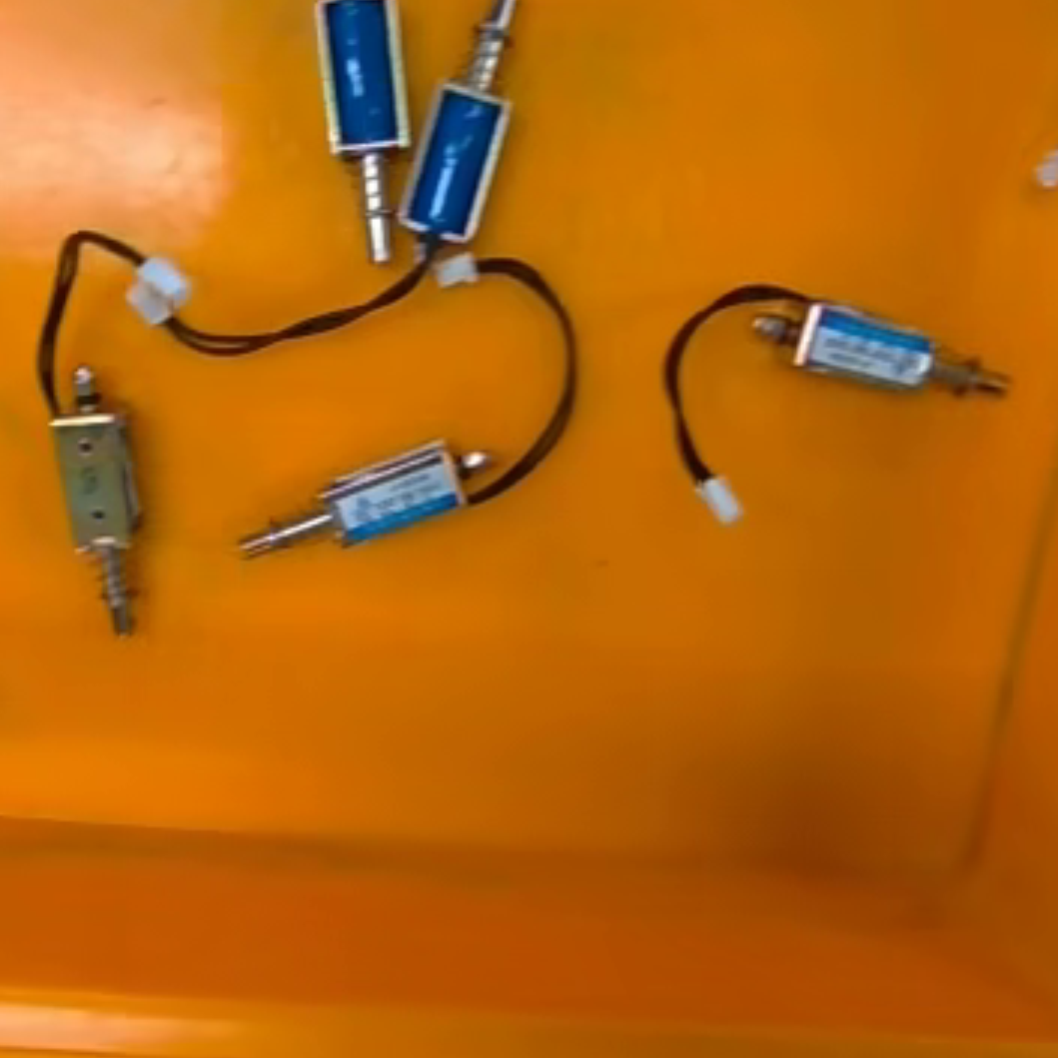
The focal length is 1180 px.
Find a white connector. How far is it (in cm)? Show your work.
Location: (160, 289)
Endpoints: (137, 269), (178, 310)
Apparent size = √((178 − 137)² + (310 − 269)²) = 58 px
True size ≈ 1.2 cm
Depth = focal length × true size / apparent size = 1180 × 1.2 / 58 = 24.4 cm
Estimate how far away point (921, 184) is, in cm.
25.9
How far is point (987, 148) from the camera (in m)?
0.26
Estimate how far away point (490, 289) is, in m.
0.26
